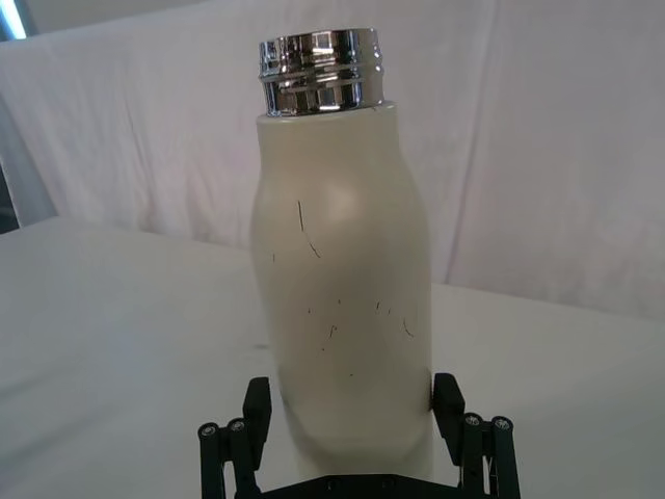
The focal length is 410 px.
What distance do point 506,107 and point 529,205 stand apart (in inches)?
3.90

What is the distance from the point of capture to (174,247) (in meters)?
0.602

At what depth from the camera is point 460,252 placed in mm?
467

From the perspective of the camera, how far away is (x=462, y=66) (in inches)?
15.31

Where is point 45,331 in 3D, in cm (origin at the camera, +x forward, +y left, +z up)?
(41.2, 29.6, -7.6)

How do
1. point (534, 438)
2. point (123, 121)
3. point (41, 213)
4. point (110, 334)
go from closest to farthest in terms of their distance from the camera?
point (534, 438)
point (110, 334)
point (123, 121)
point (41, 213)

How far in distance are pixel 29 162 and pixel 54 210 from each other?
10.5 cm

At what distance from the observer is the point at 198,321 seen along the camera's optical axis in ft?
1.341

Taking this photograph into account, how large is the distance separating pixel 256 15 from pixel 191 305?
346 millimetres

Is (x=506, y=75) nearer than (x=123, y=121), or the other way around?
(x=506, y=75)

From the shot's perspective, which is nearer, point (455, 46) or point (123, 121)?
point (455, 46)

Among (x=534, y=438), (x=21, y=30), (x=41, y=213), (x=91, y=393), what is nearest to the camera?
(x=534, y=438)

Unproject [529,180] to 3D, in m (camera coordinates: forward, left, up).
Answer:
(0.403, -0.192, 0.075)

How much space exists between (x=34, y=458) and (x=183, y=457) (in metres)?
0.101

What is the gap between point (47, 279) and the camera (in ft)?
1.737

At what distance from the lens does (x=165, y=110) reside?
0.604m

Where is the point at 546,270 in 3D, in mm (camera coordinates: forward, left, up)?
(431, -222, -16)

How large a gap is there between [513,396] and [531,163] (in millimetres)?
227

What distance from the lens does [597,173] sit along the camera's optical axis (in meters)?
0.372

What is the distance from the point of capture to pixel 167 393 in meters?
0.315

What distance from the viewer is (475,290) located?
43.2 cm

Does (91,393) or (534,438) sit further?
(91,393)

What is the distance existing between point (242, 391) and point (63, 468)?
0.119 meters
